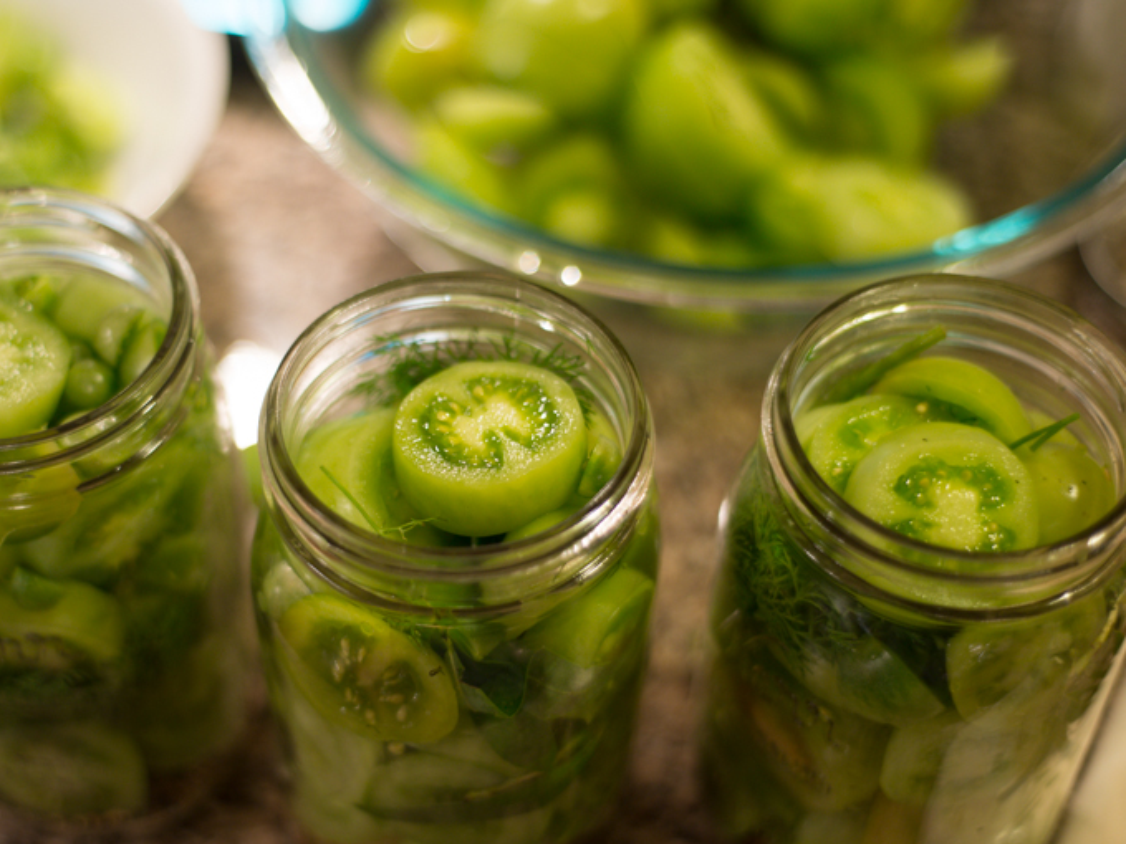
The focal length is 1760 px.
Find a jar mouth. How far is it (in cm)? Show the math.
Location: (449, 563)
Edges: (264, 417), (648, 477)
Size in pixels = √((648 − 264)² + (477 − 417)²) = 389 px
True size ≈ 8.4 cm
Distance = focal length × true size ÷ size in pixels = 1760 × 8.4 ÷ 389 = 38.0 cm
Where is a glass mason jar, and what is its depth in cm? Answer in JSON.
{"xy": [53, 508], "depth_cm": 40.1}
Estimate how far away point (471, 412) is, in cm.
39.0
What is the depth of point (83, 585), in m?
0.412
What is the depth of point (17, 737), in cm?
44.2
